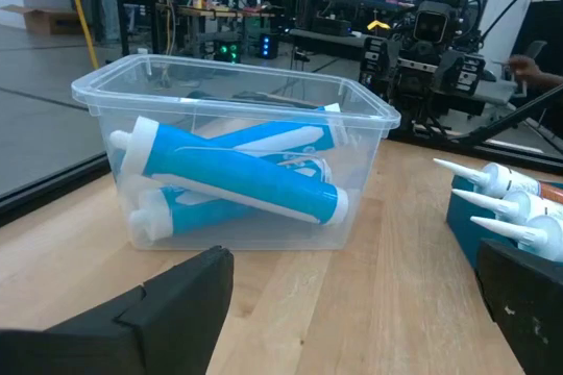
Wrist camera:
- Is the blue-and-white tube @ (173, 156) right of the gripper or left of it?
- left
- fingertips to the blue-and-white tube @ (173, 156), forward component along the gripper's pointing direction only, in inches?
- 6.2 in
